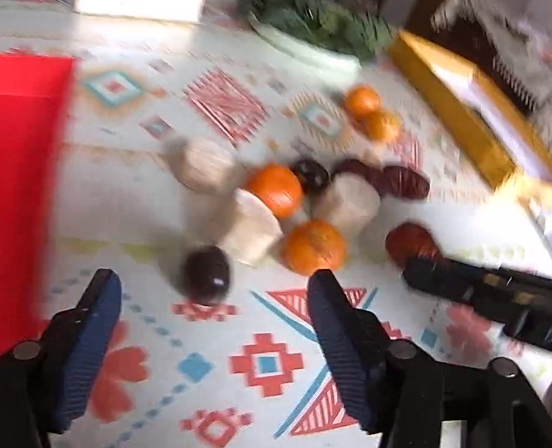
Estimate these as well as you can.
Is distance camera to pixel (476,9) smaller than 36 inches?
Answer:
no
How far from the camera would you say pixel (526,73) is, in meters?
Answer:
That's 1.218 meters.
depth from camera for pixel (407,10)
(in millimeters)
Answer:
Maybe 2530 millimeters.
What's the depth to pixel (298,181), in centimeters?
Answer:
Roughly 22.2 centimeters from the viewpoint.
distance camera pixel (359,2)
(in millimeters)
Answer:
About 2979 millimeters from the camera.
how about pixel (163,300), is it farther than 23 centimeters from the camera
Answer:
no
